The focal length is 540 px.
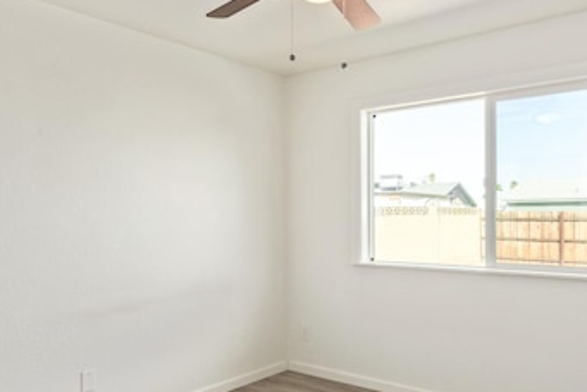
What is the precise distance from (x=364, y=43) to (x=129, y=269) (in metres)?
2.16

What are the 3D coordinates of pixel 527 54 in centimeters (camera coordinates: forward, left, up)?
(335, -145, 88)

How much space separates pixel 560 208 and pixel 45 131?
3.05 meters

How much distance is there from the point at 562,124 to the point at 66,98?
116 inches

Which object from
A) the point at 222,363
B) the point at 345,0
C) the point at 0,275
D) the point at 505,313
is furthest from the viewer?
the point at 222,363

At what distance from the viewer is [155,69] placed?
360cm

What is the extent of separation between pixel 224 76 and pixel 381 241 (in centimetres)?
173

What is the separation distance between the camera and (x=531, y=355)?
3.25m

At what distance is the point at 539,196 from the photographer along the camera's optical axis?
3.35m

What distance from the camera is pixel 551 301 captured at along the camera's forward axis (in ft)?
10.5

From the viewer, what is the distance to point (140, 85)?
3.50 metres

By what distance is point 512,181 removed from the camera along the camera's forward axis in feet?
11.4

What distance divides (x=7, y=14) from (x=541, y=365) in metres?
3.61

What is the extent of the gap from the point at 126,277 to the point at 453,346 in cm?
220

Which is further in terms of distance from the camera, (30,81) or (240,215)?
(240,215)

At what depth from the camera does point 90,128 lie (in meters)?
3.21

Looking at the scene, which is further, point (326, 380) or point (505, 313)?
point (326, 380)

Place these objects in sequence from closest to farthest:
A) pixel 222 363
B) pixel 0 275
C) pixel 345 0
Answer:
pixel 345 0, pixel 0 275, pixel 222 363

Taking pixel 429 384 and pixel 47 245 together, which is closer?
pixel 47 245

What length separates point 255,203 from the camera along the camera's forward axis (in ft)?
14.2

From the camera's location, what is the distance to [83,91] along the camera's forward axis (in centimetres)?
319

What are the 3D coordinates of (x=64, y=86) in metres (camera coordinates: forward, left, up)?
(3.10, 1.30, 0.61)

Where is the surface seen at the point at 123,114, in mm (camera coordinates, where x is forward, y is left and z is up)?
(3398, 1061, 504)
